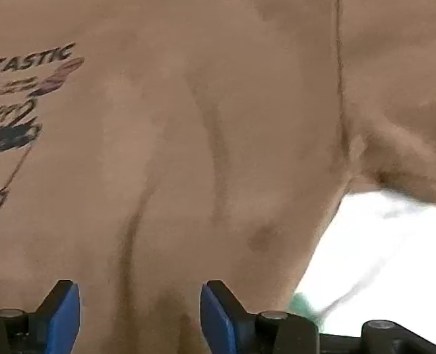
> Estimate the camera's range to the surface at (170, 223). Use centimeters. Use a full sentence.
The distance between the lens and the surface at (170, 223) is 23.0 cm.
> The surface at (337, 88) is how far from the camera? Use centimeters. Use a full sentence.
In this image, the depth of the surface at (337, 88) is roughly 25.8 cm.
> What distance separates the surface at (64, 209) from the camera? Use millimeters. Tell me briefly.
The surface at (64, 209) sits 244 mm from the camera.
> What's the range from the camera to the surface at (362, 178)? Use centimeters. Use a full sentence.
From the viewpoint of this photo, the surface at (362, 178) is 22.9 cm away.
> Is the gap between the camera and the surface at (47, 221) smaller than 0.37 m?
Yes.
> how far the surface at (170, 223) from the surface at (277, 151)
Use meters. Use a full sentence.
In the real scene, the surface at (170, 223) and the surface at (277, 151) are separated by 0.063 m, point to point.
